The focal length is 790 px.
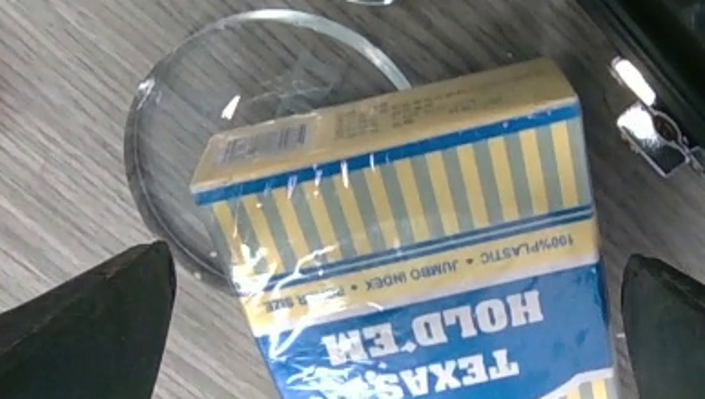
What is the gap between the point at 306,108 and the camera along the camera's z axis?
163mm

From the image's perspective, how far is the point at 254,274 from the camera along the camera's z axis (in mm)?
140

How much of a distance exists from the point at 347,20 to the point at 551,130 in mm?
50

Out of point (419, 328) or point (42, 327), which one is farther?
point (419, 328)

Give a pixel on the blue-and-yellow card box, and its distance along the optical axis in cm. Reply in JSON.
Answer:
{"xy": [434, 348], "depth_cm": 14.8}

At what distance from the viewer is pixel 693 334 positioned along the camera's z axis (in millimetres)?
109

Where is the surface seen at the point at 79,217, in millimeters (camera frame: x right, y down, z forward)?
(-62, 4, 184)

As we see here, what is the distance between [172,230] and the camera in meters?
0.181

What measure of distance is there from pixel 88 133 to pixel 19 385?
88 mm

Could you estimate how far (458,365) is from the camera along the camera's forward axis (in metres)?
0.150

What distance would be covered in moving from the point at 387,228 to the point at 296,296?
0.070 ft

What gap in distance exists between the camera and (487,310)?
0.143 m

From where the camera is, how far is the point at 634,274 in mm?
137

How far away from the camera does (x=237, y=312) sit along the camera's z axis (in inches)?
7.41

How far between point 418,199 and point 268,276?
0.099ft

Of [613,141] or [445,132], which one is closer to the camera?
[445,132]

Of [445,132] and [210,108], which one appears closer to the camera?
[445,132]

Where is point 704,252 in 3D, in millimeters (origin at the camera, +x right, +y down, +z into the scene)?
(75, 11, 163)
